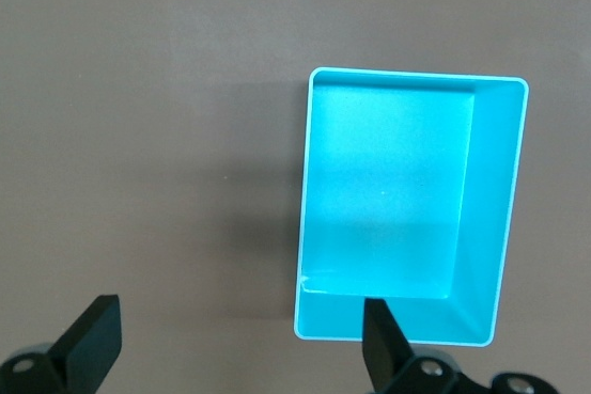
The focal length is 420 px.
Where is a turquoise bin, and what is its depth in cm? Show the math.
Pixel: (411, 159)
Edges: (302, 201), (509, 214)
Span in the image = √((509 − 302)² + (214 − 201)²) = 207 px
Real span ≈ 25.1 cm
Distance = focal length × real span / span in the image = 420 × 25.1 / 207 = 50.9 cm
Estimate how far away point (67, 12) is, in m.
0.532
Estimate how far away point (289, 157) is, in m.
0.557
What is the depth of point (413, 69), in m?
0.541
